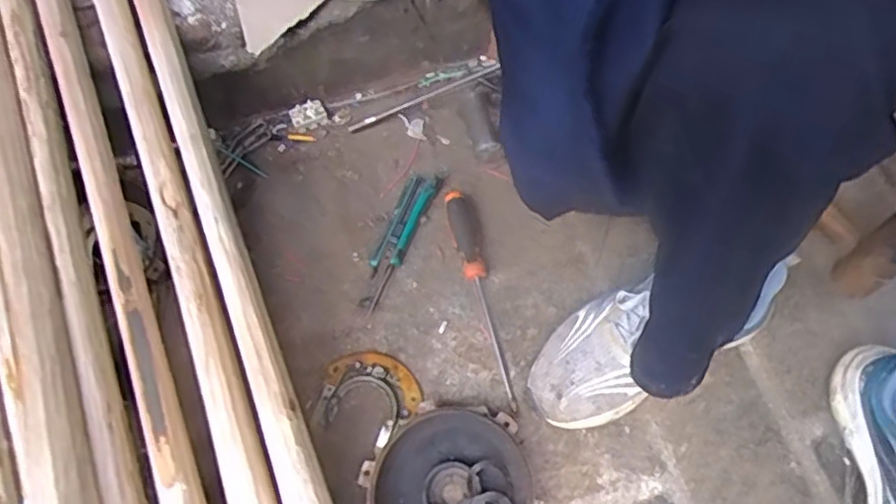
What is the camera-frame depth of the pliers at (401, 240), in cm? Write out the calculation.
Opposite edges: (431, 175), (361, 308)
Physical span across the line of sight ~ 17.6 cm
Apparent span = sqrt((431 - 361)**2 + (308 - 175)**2) = 150 px
Focal length ~ 630 px
Depth = focal length * physical span / apparent span = 630 * 17.6 / 150 = 73.9 cm
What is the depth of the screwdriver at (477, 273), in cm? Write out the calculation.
Opposite edges: (452, 189), (517, 412)
Physical span across the line of sight ~ 25.5 cm
Apparent span = sqrt((517 - 452)**2 + (412 - 189)**2) = 232 px
Depth = focal length * physical span / apparent span = 630 * 25.5 / 232 = 69.2 cm
